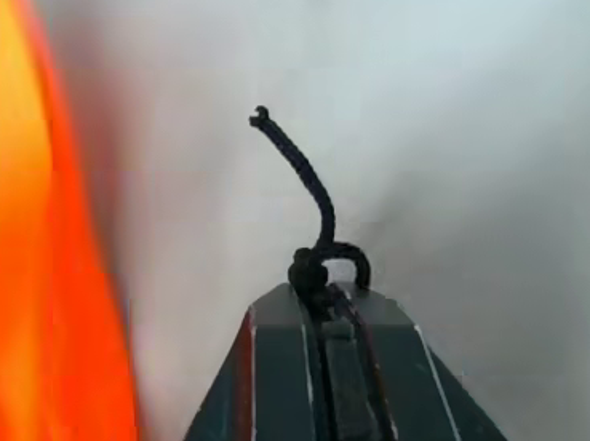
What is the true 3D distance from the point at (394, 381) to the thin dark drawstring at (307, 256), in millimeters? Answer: Somewhere around 34 mm.
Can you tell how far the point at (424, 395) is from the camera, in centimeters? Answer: 6.6 cm from the camera.
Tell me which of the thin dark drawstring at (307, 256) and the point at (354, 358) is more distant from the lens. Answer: The thin dark drawstring at (307, 256) is the more distant one.
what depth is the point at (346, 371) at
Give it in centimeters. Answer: The depth is 7.0 cm.
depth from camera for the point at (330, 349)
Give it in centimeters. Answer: 7.2 cm.
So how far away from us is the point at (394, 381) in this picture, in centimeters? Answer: Maybe 6.7 cm.
